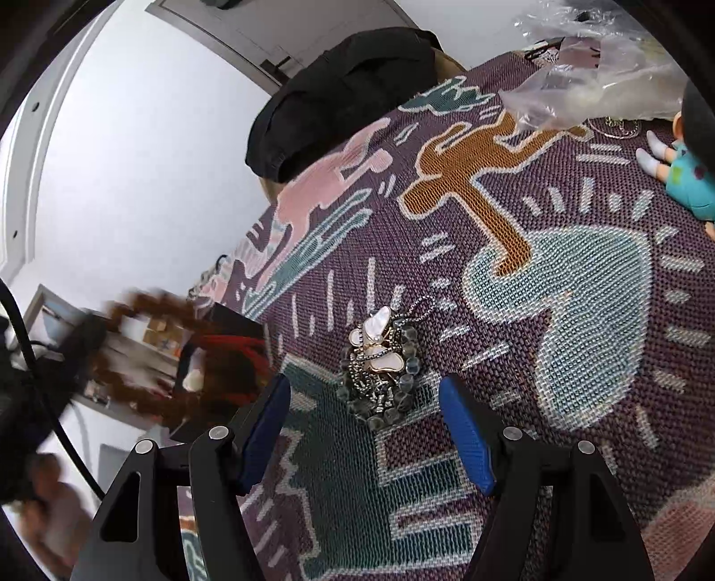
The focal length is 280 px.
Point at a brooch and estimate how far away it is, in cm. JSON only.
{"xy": [380, 366], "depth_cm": 14.5}
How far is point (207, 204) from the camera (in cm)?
147.4
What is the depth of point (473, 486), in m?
0.096
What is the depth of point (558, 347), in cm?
10.0
